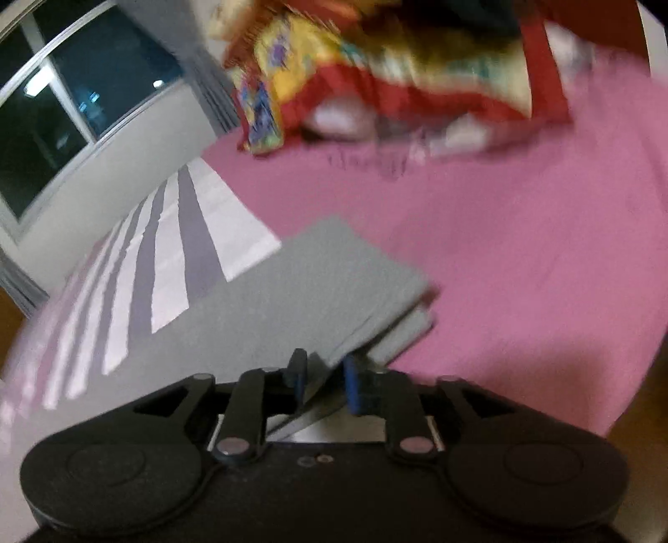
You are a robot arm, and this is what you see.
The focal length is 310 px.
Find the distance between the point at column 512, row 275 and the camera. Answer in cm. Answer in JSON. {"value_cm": 15.9}
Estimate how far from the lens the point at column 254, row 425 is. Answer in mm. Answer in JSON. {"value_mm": 63}
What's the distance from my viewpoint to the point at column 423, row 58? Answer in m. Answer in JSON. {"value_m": 0.308}
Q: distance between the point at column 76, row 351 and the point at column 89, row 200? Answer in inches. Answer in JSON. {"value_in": 68.9}
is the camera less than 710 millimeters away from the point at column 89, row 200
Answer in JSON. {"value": false}
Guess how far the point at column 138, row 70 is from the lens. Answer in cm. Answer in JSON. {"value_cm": 133.7}
